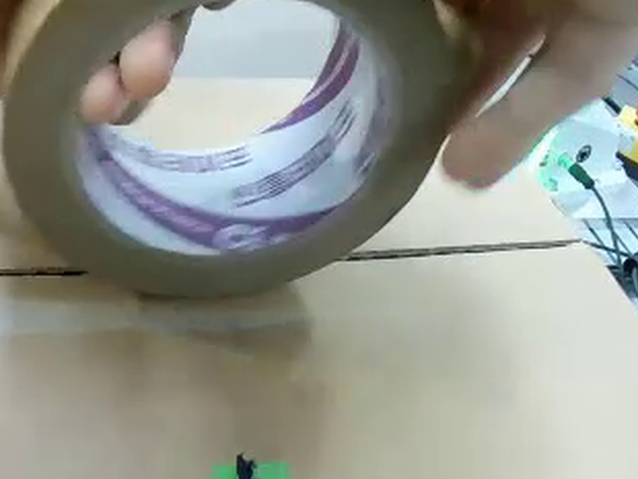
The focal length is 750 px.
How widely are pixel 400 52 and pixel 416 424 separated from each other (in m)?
0.089

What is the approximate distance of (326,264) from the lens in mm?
207

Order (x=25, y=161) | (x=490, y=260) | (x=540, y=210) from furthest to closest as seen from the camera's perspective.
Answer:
(x=540, y=210) > (x=490, y=260) > (x=25, y=161)

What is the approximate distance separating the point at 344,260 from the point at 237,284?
0.114 ft

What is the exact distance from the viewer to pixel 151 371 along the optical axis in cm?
17.6

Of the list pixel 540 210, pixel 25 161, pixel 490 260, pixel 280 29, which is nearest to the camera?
pixel 25 161

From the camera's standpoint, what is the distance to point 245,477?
135 mm

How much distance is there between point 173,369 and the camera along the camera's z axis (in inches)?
7.01

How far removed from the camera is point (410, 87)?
0.173 metres

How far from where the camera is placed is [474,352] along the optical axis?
0.669ft

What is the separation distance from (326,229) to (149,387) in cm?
6.4

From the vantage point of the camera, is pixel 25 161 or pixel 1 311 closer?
pixel 25 161

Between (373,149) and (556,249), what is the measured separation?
0.324 ft

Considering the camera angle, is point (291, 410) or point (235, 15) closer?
point (291, 410)

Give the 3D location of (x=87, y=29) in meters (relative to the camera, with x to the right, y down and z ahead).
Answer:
(-0.046, -0.044, 0.144)

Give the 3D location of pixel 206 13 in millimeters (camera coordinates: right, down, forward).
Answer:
(-95, -203, 641)

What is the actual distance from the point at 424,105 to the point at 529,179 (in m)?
0.141

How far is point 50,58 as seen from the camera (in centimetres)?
14.6

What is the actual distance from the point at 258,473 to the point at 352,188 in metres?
0.084

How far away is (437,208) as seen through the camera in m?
0.271

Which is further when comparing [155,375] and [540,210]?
[540,210]

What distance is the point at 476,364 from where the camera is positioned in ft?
0.658

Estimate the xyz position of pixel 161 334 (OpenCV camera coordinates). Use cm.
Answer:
(-4.3, 2.6, 19.9)
